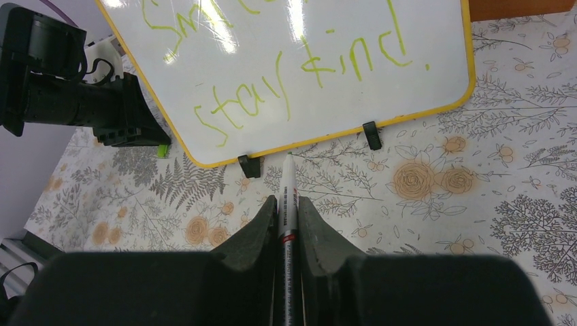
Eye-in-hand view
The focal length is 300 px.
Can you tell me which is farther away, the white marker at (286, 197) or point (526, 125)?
point (526, 125)
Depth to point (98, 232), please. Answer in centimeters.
50.1
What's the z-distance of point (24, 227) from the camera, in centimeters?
61.0
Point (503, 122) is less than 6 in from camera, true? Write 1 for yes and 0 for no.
0
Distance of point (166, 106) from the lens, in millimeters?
370
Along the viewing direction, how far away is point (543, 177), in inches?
10.3
